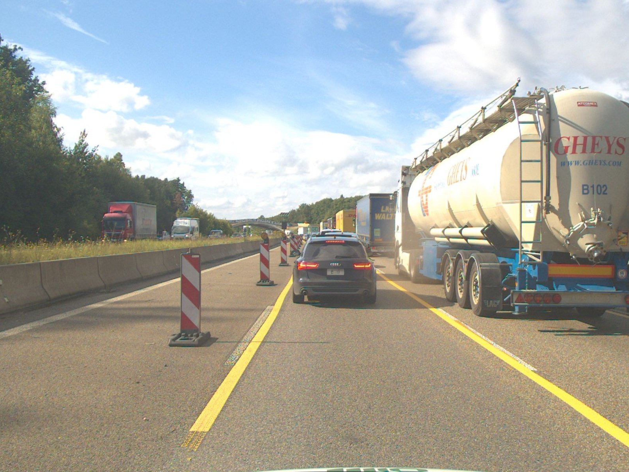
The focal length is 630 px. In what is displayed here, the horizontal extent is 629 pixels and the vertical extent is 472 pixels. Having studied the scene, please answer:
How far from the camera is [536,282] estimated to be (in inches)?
391

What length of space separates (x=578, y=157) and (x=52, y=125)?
6219 centimetres

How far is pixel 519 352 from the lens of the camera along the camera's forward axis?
8208 mm

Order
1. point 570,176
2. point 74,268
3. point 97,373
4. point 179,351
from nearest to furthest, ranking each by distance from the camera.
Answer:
point 97,373
point 179,351
point 570,176
point 74,268

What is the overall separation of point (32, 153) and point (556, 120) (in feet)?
196

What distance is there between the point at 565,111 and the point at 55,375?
310 inches

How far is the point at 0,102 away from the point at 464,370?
56171 mm

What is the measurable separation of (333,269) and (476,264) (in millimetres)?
2917

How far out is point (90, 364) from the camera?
744 centimetres

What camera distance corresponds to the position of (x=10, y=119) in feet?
183

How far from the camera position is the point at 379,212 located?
41.0m

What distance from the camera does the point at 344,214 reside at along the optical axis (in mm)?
68286

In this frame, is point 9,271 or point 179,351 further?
point 9,271

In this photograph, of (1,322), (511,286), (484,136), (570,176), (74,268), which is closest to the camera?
(570,176)

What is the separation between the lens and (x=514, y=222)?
10.5m

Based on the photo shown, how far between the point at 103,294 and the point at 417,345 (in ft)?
32.3

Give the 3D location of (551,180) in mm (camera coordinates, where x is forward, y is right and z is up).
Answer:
(9647, 3663, 820)

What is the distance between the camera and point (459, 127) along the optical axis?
1371 centimetres

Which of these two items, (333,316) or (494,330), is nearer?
(494,330)

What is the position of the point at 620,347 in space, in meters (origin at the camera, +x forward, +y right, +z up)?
(8.54, 4.20, -1.46)

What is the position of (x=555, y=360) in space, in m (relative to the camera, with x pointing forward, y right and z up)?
(7.73, 2.99, -1.46)

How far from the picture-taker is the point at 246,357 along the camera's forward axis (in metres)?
7.87

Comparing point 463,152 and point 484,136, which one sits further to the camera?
point 463,152
